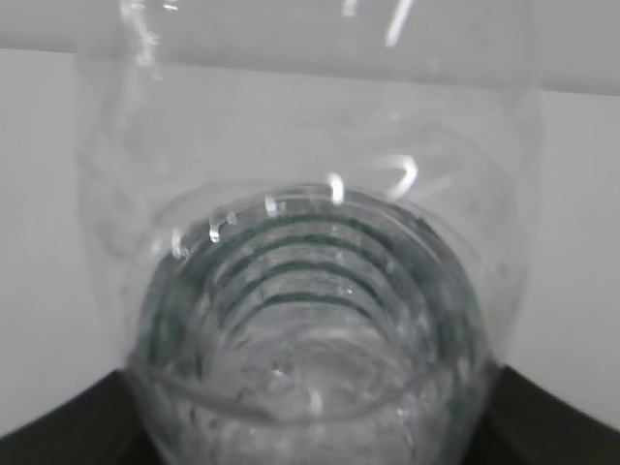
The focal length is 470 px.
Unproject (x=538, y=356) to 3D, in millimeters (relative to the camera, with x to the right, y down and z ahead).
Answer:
(84, 53, 178)

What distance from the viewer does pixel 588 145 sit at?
301 mm

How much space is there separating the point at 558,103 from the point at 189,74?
0.281m

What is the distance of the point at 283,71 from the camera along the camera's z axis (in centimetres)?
39.1

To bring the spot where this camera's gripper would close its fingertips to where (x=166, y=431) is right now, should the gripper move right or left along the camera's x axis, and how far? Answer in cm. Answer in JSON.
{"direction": "left", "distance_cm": 2.3}

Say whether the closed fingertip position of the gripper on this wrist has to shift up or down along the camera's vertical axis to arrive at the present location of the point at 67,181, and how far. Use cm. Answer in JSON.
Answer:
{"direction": "up", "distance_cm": 4.3}

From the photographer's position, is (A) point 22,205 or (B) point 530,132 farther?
(B) point 530,132

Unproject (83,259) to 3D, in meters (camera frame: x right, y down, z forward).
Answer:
(-0.101, 0.020, 0.212)

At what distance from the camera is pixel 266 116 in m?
0.333

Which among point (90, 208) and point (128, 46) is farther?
point (128, 46)

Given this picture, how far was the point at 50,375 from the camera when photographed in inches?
6.53

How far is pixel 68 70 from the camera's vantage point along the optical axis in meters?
0.363

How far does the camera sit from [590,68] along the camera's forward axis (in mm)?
371

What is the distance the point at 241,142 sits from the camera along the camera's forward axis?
310mm

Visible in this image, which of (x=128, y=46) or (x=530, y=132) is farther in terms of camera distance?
(x=128, y=46)

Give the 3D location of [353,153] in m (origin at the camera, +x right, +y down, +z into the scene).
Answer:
(0.026, -0.039, 0.300)

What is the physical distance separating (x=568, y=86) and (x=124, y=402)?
0.409 metres

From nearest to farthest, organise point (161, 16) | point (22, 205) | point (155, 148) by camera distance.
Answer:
point (22, 205)
point (155, 148)
point (161, 16)

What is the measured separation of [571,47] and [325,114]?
19.6 cm

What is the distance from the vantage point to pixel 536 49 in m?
0.367

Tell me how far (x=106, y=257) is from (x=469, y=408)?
186 mm

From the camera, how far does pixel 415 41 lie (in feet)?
1.216

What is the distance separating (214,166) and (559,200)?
7.69 inches

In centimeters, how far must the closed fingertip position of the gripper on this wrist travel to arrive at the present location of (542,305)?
12.3

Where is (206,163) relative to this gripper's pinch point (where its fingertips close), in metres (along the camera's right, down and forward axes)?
(-0.063, -0.057, 0.169)

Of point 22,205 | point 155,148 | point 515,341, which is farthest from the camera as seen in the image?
point 155,148

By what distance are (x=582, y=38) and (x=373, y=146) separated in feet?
0.629
